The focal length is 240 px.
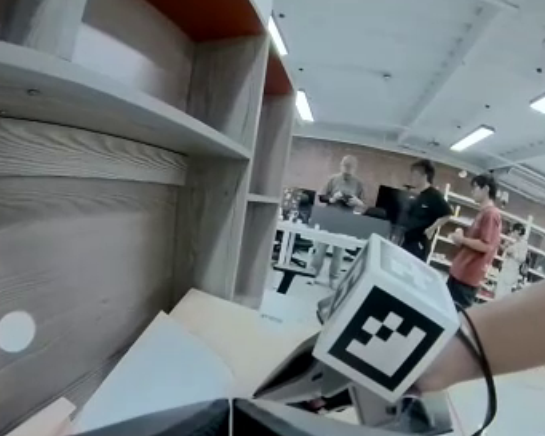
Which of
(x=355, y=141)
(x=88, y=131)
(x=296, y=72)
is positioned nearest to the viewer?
(x=88, y=131)

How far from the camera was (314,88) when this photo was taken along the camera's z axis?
3694 mm

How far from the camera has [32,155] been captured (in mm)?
170

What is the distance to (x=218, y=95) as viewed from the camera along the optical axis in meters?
0.400

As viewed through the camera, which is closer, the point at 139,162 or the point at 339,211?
the point at 139,162

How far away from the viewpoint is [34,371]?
0.538ft

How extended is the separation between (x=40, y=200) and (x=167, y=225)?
0.233 meters

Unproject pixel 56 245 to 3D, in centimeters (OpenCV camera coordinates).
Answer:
(-24.5, 1.7, 21.2)

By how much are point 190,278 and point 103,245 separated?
0.629ft

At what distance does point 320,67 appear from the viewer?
3.102m

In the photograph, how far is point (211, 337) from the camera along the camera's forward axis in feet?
1.076

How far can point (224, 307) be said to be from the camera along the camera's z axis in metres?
0.391

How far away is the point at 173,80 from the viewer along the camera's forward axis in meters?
0.371

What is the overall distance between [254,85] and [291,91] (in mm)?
239

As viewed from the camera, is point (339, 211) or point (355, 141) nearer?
point (339, 211)

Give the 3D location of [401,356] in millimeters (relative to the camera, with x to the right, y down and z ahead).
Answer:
(78, 75, 119)

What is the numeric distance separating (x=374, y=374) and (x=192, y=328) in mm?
295

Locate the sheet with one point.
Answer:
(144, 379)
